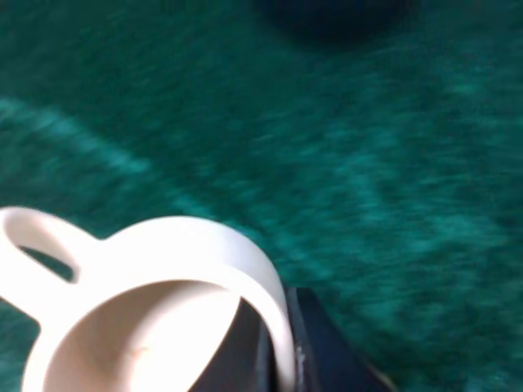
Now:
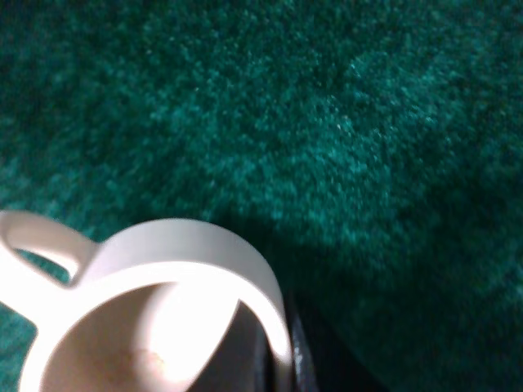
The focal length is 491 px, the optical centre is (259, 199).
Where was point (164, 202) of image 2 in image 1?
[437, 137]
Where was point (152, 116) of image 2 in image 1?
[444, 88]
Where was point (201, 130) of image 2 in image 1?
[466, 98]
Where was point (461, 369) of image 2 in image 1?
on the gripper
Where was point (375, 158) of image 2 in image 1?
out of view
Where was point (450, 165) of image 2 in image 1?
out of view
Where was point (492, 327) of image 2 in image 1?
out of view
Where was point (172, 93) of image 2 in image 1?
[456, 78]
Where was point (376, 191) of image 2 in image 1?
out of view
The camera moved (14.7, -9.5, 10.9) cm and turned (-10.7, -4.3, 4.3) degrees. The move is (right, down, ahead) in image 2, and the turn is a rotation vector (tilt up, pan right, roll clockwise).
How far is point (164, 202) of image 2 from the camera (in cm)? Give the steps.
Match in image 1: (437, 137)
Lens distortion: small
Corrected for the turn = (437, 137) rotated by (10.7, 4.3, -4.3) degrees = (480, 21)
Disparity in x = 480 − 164 = 316 px
Pixels from centre = 480 − 259 = 221 px
Depth = (focal length × move right − pixels from centre × move ahead) / disparity = (491 × 14.7 − 221 × 10.9) / 316 = (7217.7 − 2408.9) / 316 = 4808.8 / 316 = 15.2 cm
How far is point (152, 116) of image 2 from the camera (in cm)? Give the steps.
Match in image 1: (444, 88)
Lens distortion: small
Corrected for the turn = (444, 88) rotated by (10.7, 4.3, -4.3) degrees = (488, -36)
Disparity in x = 488 − 152 = 336 px
Pixels from centre = 488 − 259 = 229 px
Depth = (focal length × move right − pixels from centre × move ahead) / disparity = (491 × 14.7 − 229 × 10.9) / 336 = (7217.7 − 2496.1) / 336 = 4721.6 / 336 = 14.1 cm
